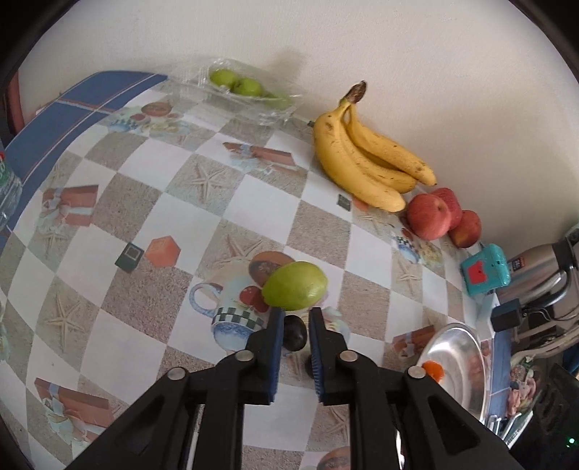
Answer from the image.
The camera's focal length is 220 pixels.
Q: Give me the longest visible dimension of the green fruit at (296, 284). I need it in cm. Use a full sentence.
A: The true length of the green fruit at (296, 284), not its pixel size, is 5.2cm.
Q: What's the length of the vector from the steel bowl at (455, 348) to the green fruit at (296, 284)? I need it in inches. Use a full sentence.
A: The Euclidean distance from the steel bowl at (455, 348) to the green fruit at (296, 284) measures 10.9in.
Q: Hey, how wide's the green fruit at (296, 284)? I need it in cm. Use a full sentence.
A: From the image, the width of the green fruit at (296, 284) is estimated at 3.7cm.
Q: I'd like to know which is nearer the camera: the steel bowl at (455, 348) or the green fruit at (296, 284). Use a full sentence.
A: Between the green fruit at (296, 284) and the steel bowl at (455, 348), the nearer to the camera turns out to be the green fruit.
